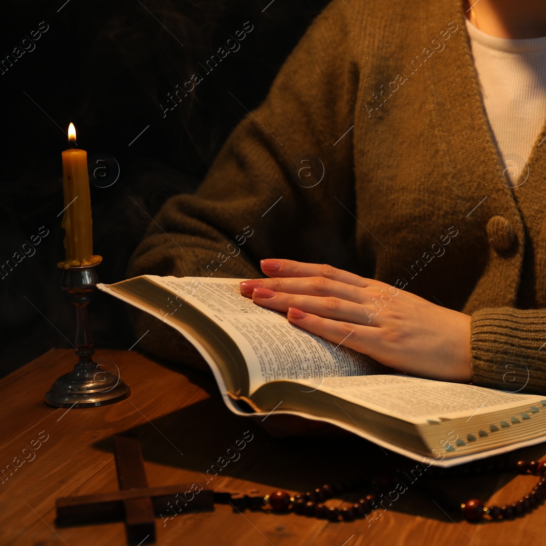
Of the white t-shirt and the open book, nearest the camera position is the open book.
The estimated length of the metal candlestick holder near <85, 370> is 10.5 cm.
